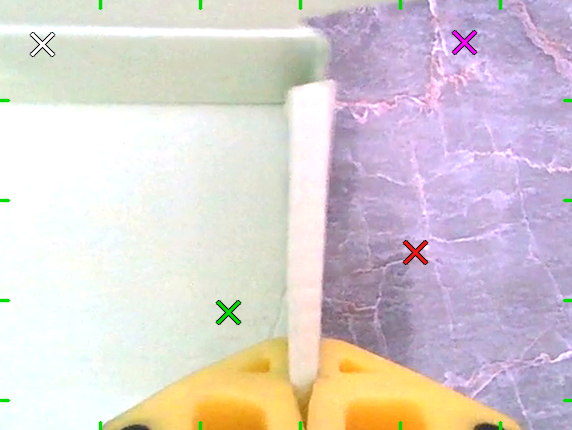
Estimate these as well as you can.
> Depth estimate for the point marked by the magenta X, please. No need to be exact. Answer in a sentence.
The camera is separated from the point marked by the magenta X by 0.11 meters.
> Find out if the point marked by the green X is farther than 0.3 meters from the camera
no
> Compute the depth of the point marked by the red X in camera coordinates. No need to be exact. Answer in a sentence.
The point marked by the red X sits 0.12 meters from the camera.
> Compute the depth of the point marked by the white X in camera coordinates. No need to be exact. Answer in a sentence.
The depth at the point marked by the white X is 0.11 meters.
